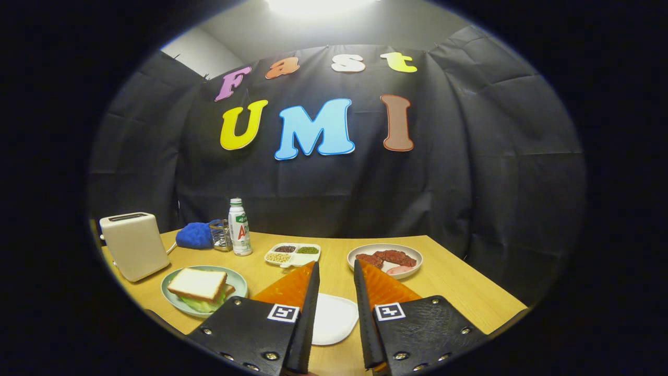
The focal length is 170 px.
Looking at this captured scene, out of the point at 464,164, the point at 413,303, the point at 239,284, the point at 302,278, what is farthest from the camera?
the point at 464,164

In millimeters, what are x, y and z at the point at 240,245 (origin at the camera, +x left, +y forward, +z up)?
(302, 442, -177)

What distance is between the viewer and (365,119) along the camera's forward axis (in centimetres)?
65.7

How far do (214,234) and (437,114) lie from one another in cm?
108.6

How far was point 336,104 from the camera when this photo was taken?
662 millimetres

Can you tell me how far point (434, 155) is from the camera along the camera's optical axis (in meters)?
0.661

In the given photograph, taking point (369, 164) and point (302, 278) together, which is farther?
point (369, 164)

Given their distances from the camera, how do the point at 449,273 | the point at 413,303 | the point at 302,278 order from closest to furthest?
the point at 413,303 < the point at 302,278 < the point at 449,273

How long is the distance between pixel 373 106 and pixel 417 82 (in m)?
0.341

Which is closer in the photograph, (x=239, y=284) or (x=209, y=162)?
(x=239, y=284)

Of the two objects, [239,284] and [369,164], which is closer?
[239,284]

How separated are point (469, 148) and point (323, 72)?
0.850 metres

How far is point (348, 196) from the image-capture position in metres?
0.689

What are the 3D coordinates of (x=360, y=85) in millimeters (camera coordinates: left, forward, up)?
(-106, 655, 602)

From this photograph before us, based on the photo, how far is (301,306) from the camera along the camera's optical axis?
7.4 centimetres

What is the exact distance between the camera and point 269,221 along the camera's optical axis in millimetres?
712

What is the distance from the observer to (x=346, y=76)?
0.662 meters

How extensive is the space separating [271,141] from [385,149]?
19.94 inches

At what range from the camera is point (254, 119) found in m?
0.711

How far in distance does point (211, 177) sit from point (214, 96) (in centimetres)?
70.6

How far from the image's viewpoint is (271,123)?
2.304 feet

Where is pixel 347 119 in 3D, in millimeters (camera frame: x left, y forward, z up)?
(-39, 661, 364)

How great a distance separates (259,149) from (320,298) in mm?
727
